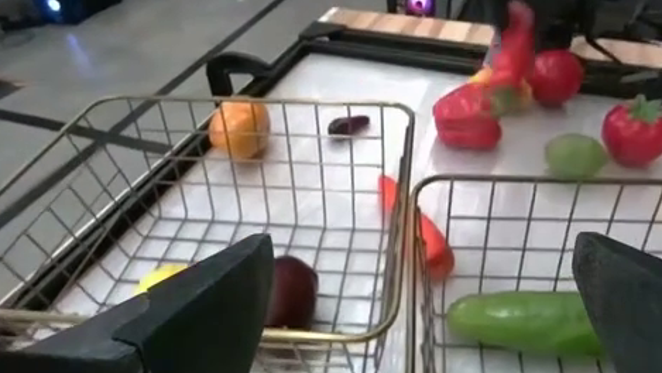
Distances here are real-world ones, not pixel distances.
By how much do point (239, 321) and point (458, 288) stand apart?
334mm

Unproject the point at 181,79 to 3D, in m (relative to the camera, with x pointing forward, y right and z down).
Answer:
(2.544, -0.797, -0.575)

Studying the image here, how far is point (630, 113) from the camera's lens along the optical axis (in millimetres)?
451

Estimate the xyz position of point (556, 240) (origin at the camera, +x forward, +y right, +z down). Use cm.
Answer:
(41.7, 21.6, 5.2)

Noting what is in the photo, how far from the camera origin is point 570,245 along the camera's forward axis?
40.9 centimetres

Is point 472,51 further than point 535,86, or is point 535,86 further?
point 472,51

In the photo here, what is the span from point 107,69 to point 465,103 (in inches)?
105.99

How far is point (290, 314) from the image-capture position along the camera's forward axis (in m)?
0.349

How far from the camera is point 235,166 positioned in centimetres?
54.5

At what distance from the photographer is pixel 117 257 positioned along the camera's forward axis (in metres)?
0.457

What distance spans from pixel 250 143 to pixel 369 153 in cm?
13.6

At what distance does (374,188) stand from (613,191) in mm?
254

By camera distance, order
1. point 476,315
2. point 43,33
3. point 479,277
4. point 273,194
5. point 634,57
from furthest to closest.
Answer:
point 43,33 → point 634,57 → point 273,194 → point 479,277 → point 476,315

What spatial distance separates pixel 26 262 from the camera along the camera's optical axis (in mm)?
1657

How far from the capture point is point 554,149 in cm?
46.8

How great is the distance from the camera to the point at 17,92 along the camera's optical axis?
2615 millimetres

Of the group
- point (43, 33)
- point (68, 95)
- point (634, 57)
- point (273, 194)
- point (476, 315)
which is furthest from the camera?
point (43, 33)

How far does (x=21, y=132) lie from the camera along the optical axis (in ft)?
7.533

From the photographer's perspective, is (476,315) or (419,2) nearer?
(476,315)

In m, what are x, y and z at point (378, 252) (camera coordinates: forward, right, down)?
(0.431, 0.046, 0.062)

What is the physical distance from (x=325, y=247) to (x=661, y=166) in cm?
38.4

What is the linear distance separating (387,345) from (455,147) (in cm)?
26.5
